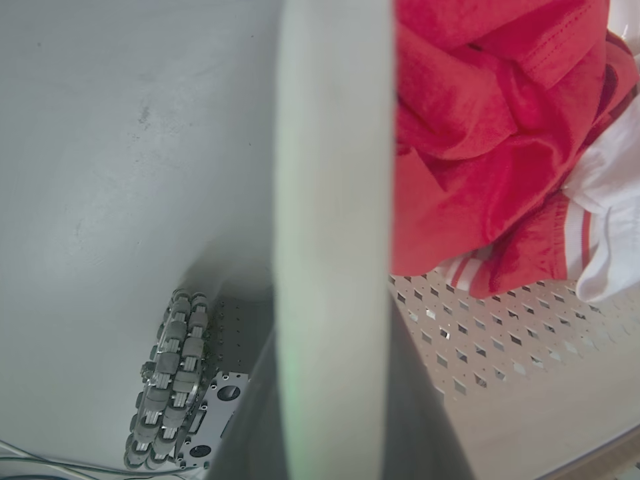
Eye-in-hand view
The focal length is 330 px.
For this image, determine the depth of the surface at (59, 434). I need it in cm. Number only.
46.9

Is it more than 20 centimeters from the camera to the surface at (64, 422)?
yes

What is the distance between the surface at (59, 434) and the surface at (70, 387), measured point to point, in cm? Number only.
6.3

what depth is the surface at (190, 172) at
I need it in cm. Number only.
41.7

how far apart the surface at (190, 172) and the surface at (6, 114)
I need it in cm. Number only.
18.4

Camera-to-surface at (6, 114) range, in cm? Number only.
34.3

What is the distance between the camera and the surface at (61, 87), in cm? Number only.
34.4

